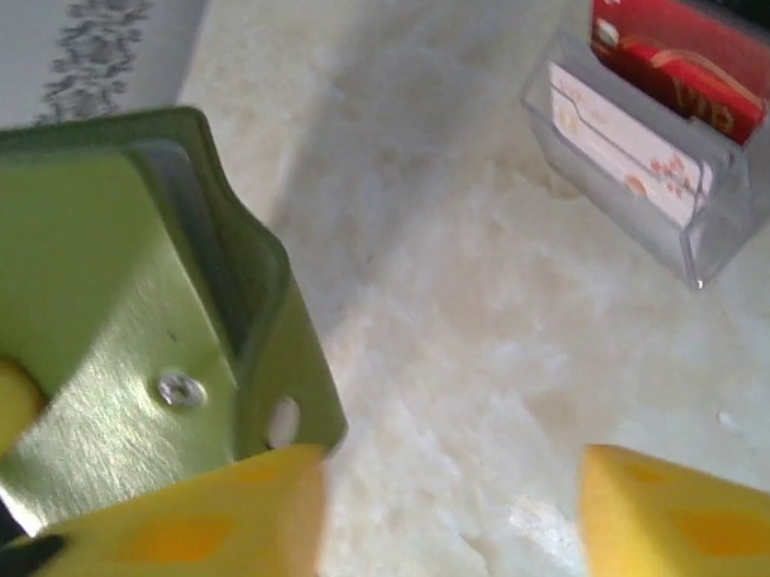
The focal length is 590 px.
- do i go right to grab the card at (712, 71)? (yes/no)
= Yes.
